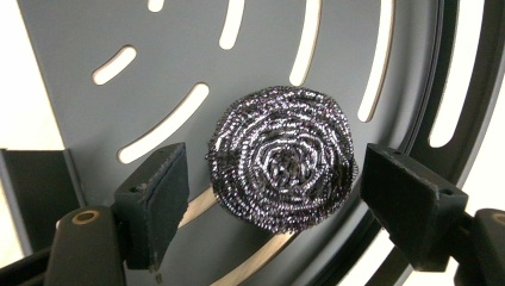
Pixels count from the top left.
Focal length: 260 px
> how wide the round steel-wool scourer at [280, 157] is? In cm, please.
5.5 cm
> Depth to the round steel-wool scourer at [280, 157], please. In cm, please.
9.2 cm
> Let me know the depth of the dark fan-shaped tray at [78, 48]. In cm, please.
12.9 cm
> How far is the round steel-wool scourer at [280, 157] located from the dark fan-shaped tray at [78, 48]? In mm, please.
117 mm
